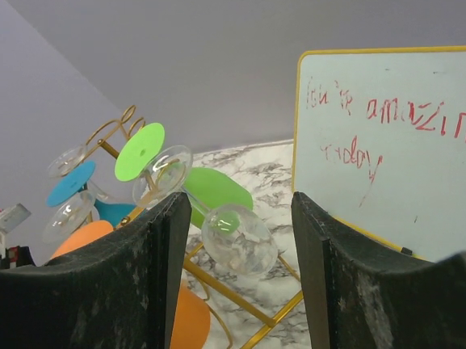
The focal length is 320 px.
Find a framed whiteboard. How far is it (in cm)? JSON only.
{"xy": [400, 138], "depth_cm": 43.0}
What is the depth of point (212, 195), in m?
0.36
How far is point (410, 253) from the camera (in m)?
0.44
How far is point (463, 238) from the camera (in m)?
0.38
